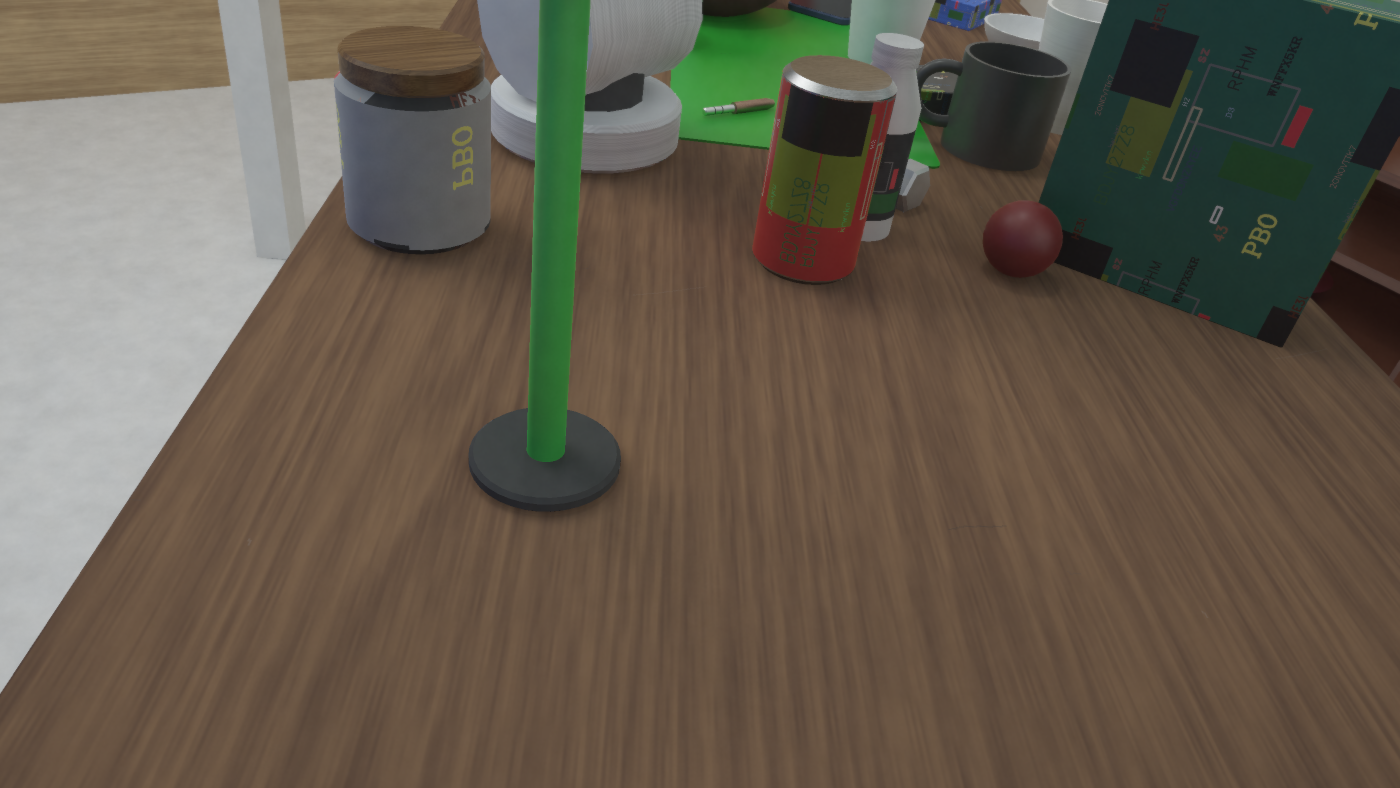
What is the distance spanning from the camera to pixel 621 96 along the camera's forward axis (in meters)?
0.71

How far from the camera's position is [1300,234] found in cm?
59.3

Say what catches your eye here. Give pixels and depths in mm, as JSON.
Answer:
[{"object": "jar", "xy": [414, 138], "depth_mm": 542}, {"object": "can", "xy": [822, 167], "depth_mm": 570}]

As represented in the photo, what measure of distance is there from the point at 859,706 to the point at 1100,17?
2.476ft

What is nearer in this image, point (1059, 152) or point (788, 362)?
point (788, 362)

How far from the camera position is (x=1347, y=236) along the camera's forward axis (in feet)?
5.14

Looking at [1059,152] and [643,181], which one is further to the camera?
[643,181]

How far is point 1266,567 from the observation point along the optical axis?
457 millimetres

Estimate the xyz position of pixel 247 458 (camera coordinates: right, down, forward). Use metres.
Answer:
(-0.195, 0.028, 0.433)

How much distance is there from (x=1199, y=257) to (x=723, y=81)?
44.0cm

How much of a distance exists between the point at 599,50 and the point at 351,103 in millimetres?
177

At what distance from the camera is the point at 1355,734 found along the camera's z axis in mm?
385

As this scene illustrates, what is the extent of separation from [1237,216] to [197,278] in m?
1.99

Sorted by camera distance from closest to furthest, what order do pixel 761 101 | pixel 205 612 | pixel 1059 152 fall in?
pixel 205 612 → pixel 1059 152 → pixel 761 101

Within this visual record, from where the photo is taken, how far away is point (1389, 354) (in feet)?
5.09

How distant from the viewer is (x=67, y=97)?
268.3 cm

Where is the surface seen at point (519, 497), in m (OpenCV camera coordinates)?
(-0.076, 0.044, 0.424)

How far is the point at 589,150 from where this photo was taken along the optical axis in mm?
692
